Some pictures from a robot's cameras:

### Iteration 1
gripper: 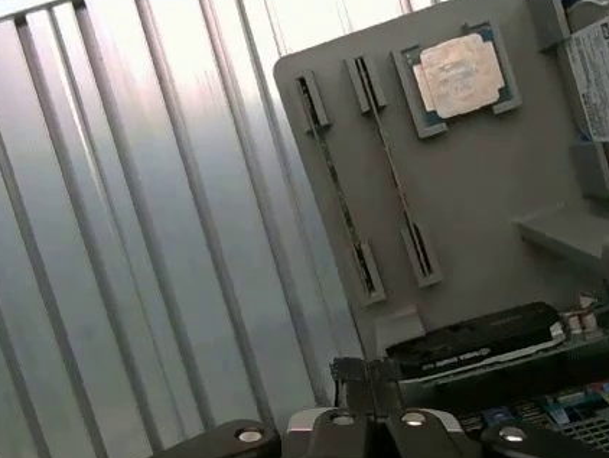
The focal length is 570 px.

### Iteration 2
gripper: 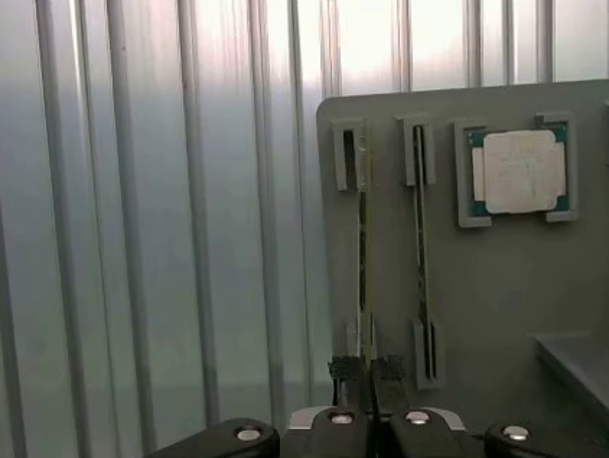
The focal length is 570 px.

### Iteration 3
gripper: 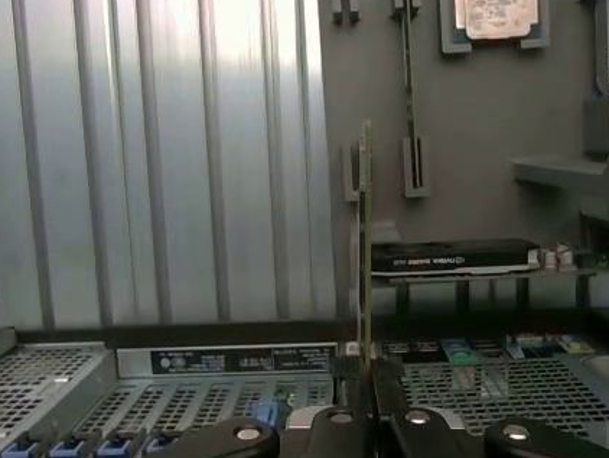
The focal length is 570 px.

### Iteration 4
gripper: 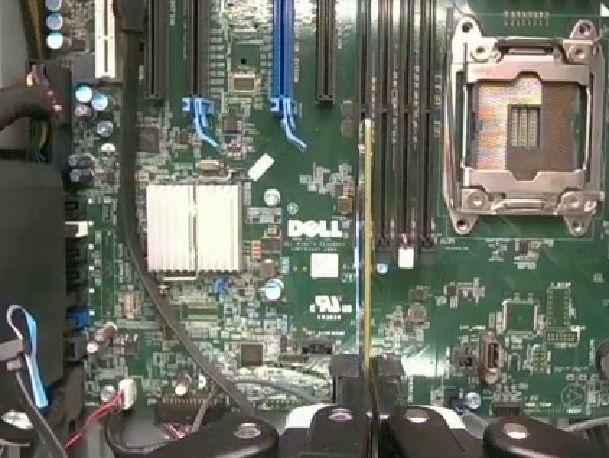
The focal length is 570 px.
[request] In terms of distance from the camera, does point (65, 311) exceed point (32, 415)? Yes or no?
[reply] yes
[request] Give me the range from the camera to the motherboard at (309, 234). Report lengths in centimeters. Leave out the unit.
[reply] 28.1
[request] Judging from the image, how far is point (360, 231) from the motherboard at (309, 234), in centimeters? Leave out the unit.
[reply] 2.5
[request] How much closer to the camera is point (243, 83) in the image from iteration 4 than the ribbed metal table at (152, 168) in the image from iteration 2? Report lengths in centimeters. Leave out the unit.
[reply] 5.4
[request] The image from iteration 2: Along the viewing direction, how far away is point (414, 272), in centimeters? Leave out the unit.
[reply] 31.6
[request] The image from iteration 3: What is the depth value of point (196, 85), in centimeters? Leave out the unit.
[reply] 36.1
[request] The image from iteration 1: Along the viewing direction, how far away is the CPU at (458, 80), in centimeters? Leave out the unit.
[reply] 32.9
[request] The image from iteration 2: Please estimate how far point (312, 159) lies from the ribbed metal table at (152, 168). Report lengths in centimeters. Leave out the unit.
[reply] 9.2
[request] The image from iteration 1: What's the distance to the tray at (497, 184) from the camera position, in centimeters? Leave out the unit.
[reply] 34.8
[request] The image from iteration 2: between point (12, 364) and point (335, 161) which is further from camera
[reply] point (12, 364)
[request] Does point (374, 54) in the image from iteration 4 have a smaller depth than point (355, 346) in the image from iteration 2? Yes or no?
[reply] yes
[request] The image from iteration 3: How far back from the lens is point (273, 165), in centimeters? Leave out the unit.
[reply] 36.5
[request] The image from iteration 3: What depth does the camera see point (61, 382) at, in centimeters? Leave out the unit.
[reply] 32.9
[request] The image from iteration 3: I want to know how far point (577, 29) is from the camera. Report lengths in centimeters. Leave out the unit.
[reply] 33.1
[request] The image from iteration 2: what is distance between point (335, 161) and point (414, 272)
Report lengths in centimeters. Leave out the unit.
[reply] 7.8
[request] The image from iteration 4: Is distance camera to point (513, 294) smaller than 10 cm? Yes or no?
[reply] no
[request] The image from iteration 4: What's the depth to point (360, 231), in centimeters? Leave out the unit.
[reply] 27.9
